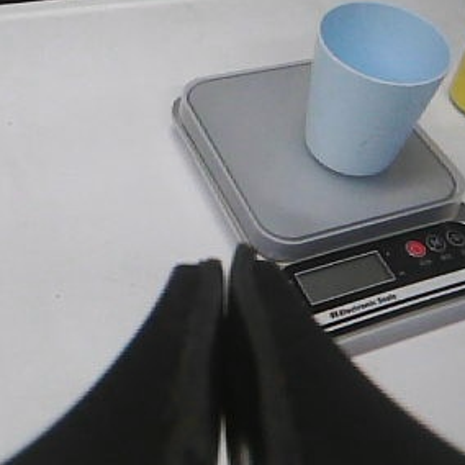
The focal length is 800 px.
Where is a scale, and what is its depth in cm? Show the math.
Location: (388, 256)
Endpoints: (231, 74), (455, 319)
Apparent size = √((455 − 231)² + (319 − 74)²) = 332 px
Real size ≈ 20.7 cm
Distance from the camera = focal length × real size ÷ apparent size = 800 × 20.7 ÷ 332 = 49.9 cm
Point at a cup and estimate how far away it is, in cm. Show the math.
Location: (380, 58)
Endpoints: (355, 175), (393, 7)
Apparent size = √((393 − 355)² + (175 − 7)²) = 172 px
Real size ≈ 10.0 cm
Distance from the camera = focal length × real size ÷ apparent size = 800 × 10.0 ÷ 172 = 46.5 cm
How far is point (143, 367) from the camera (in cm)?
9.0
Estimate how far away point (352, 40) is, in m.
0.47
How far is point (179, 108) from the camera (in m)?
0.52
